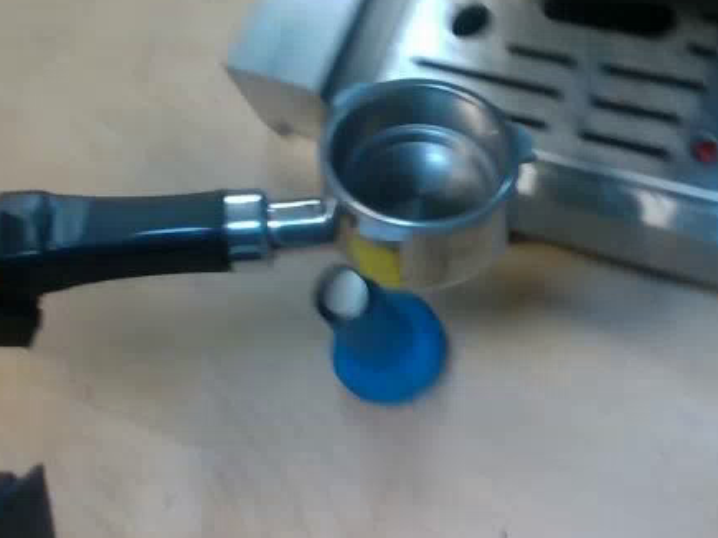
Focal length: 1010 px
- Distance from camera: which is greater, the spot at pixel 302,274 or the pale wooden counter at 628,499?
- the spot at pixel 302,274
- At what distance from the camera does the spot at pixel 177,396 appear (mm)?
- approx. 471 millimeters
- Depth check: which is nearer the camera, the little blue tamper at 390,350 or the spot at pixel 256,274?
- the little blue tamper at 390,350
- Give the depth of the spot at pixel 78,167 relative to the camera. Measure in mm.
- approx. 542 millimeters
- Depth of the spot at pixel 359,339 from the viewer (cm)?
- approx. 39.4 centimeters
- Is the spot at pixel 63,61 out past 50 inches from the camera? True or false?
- false
